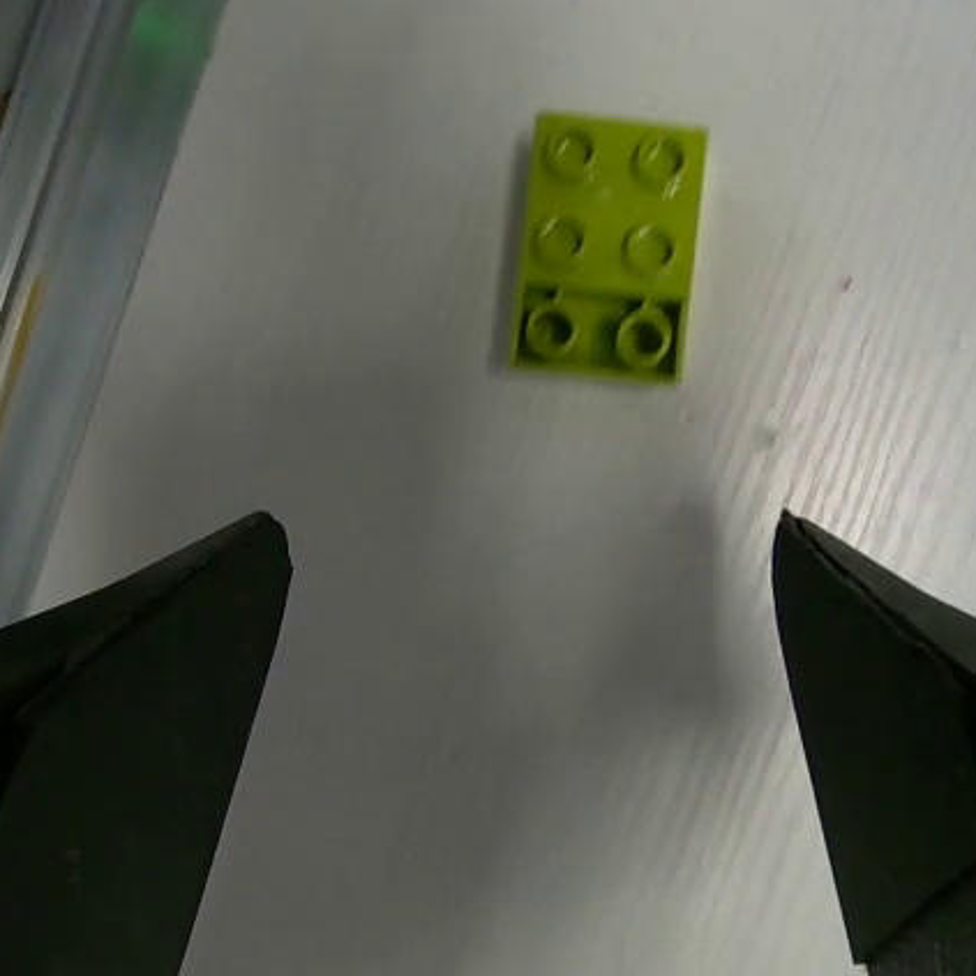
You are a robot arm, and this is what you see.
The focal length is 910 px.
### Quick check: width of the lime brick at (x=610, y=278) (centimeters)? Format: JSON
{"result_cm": 3.0}

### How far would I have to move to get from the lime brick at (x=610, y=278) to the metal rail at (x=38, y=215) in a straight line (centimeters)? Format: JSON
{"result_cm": 12.2}

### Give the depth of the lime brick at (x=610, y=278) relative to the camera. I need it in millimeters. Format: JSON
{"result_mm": 165}

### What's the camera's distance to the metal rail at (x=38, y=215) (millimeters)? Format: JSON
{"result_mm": 187}

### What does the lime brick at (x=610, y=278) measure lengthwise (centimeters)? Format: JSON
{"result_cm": 4.6}

